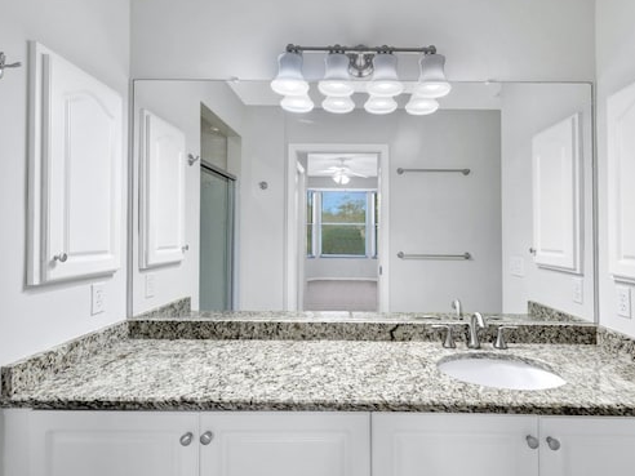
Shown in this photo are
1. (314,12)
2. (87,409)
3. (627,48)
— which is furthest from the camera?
(314,12)

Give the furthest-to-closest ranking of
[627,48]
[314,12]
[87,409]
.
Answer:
[314,12] > [627,48] > [87,409]

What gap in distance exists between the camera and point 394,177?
1.73 meters

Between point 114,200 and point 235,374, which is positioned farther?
point 114,200

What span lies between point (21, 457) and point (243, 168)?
4.10ft

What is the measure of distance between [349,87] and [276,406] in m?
1.29

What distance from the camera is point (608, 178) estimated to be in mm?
1447

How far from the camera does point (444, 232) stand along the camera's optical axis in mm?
1715

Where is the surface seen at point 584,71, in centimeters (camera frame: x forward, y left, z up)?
(159, -115, 72)

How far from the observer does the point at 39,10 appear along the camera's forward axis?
4.18 feet

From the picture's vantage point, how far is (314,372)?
129cm

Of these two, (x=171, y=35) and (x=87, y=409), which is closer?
(x=87, y=409)

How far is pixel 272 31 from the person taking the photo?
5.65ft

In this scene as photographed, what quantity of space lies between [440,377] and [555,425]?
13.1 inches

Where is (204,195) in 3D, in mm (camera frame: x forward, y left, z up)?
(1814, 511, 196)

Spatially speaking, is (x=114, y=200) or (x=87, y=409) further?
(x=114, y=200)

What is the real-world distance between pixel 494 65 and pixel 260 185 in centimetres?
117

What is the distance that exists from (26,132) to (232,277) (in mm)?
913

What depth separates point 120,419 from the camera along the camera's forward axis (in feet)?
3.73

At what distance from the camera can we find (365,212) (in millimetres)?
1740

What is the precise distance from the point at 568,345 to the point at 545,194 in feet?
2.14

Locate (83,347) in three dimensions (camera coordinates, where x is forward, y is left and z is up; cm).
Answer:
(146, 84, -39)

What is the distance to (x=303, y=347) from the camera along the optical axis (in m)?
1.59
